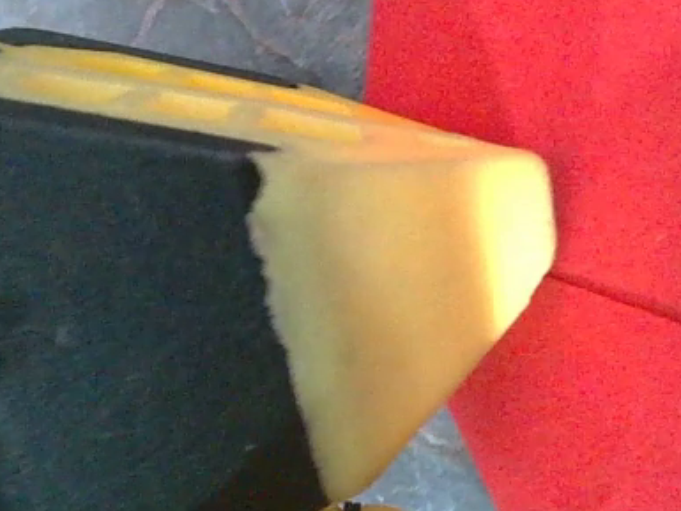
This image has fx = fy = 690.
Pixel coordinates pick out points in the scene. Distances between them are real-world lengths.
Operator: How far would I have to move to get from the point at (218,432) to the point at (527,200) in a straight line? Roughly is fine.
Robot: approximately 4 centimetres
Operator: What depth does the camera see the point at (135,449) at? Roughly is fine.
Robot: approximately 6 centimetres
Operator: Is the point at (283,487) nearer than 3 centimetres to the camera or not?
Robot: no
